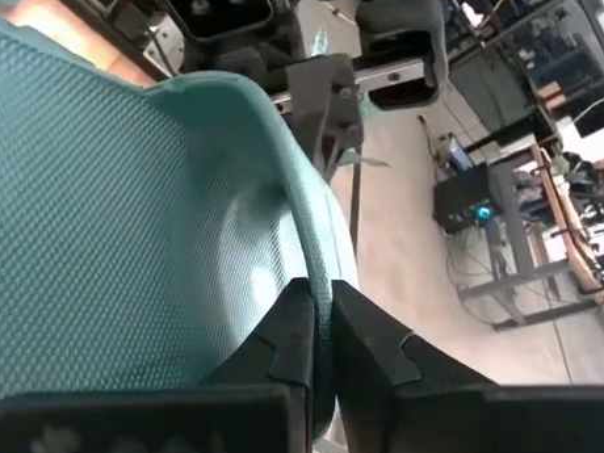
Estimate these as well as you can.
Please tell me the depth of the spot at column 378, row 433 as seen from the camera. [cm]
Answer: 7 centimeters
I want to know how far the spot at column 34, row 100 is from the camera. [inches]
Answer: 5 inches
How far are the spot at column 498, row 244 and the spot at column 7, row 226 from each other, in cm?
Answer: 375 centimeters
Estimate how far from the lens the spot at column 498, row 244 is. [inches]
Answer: 137 inches
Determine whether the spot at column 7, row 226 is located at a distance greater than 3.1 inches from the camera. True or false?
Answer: True
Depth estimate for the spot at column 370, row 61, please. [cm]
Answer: 21 centimeters
